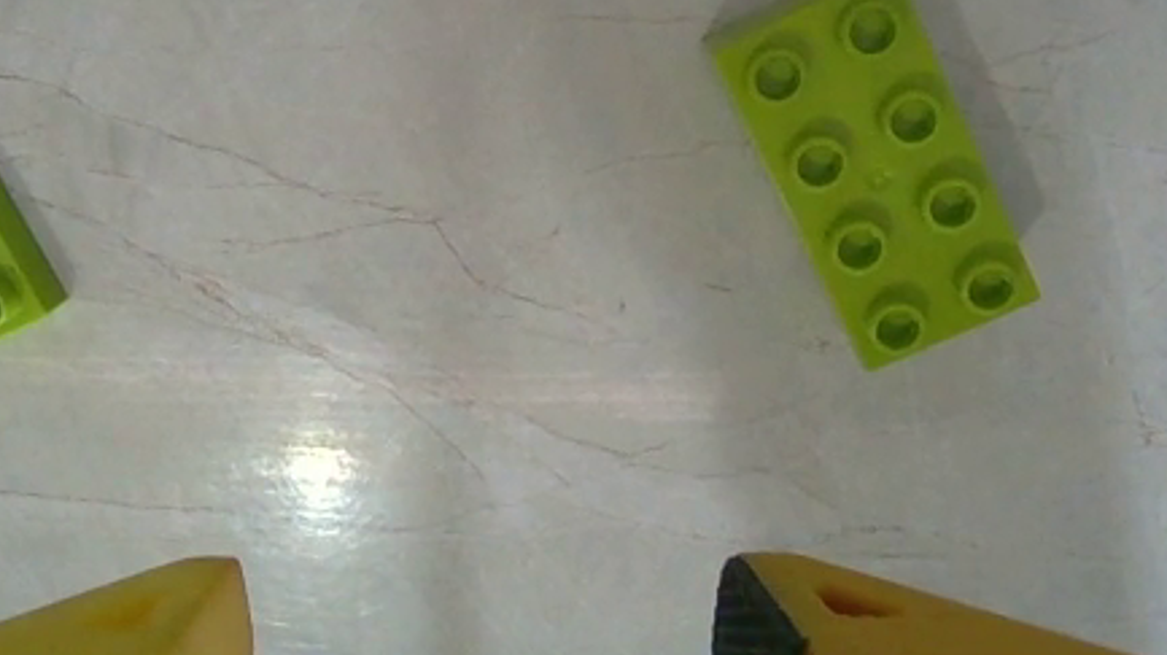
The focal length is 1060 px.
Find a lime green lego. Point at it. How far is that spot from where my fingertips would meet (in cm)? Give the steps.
Where the fingertips would meet: at (484, 613), depth ≈ 9.3 cm
Lime green lego: at (836, 82), depth ≈ 17.2 cm
Ahead = object depth − fingertip depth = 17.2 − 9.3 = 7.9 cm
Right of the fingertips ≈ 5.9 cm
Down from the fingertips ≈ -5.7 cm
Straight-line distance = √(ahead² + right² + down²) = √(7.9² + 5.9² + (-5.7)²) = 11.4 cm
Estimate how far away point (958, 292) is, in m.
0.177
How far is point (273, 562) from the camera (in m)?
0.233
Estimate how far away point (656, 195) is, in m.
0.201
